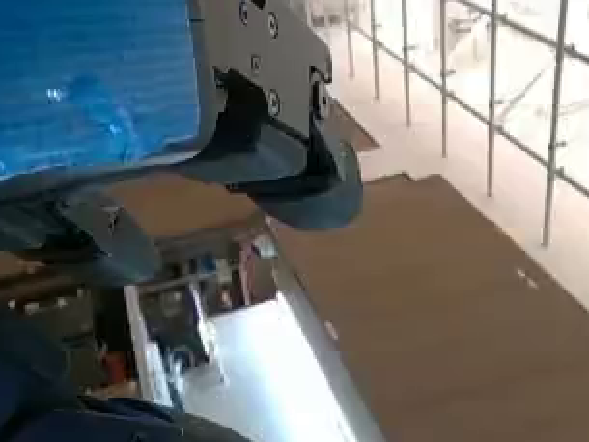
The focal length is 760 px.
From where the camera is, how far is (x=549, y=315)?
2.970 m

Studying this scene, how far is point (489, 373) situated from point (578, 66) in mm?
1696

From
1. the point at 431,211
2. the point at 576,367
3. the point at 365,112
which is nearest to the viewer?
the point at 576,367

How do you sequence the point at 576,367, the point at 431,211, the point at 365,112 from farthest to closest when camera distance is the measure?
the point at 365,112
the point at 431,211
the point at 576,367

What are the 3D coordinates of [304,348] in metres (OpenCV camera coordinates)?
(0.040, 0.569, 3.360)

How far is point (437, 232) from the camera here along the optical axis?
355.0cm

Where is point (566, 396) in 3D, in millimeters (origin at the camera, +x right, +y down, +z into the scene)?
(910, 594, 2598)

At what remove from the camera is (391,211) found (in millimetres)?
3761

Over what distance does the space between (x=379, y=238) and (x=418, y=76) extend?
5.585ft

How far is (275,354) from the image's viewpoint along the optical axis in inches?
133.33

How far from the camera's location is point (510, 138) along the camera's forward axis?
160.44 inches

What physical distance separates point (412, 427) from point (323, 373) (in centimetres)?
56.6

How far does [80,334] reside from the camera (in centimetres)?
320.6

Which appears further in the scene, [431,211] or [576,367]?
[431,211]

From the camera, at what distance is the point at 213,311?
371.0 centimetres

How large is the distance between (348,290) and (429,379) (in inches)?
24.49

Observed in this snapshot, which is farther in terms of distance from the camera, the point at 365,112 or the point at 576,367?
the point at 365,112

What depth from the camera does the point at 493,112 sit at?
4.185m

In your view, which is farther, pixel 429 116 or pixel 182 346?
pixel 429 116

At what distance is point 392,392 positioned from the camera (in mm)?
2689

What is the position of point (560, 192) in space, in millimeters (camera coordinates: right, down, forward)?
(1294, -132, 3888)

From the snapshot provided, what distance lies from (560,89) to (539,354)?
1500 mm

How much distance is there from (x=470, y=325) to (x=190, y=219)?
1.526 meters
